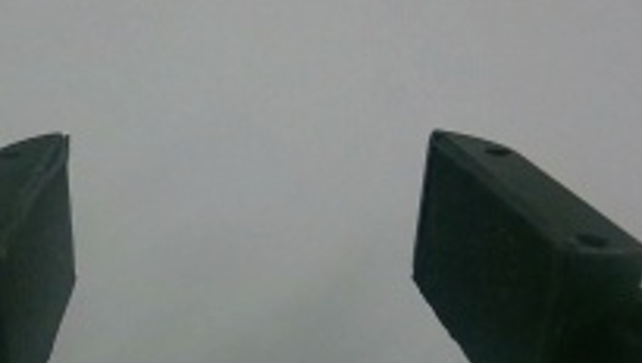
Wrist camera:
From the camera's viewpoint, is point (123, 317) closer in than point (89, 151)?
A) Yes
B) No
A)
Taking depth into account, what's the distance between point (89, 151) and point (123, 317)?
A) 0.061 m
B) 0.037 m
A)
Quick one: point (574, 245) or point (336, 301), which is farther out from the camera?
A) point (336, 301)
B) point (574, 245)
A)
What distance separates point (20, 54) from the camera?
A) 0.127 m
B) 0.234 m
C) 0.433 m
B)
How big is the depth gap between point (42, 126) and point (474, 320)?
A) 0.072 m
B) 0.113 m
B)
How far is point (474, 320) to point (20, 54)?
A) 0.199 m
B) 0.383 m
A)
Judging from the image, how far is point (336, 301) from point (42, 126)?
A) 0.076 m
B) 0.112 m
B)
